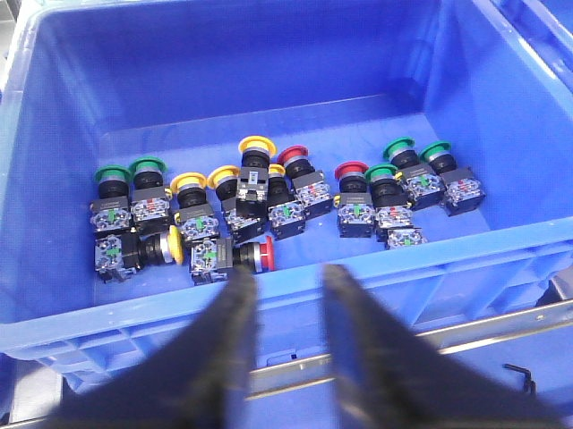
**Question:** How far does the point at x=270, y=213 sit from the point at x=470, y=93?
1. 39 centimetres
2. 24 centimetres
3. 63 centimetres
4. 15 centimetres
**Answer:** 2

**Question:** what is distance of the point at x=34, y=323 to the camera
1. 24 centimetres
2. 12 centimetres
3. 45 centimetres
**Answer:** 1

**Question:** Distance of the point at x=470, y=93 from the lens?
1. 13 centimetres
2. 24 centimetres
3. 7 centimetres
4. 45 centimetres
**Answer:** 4

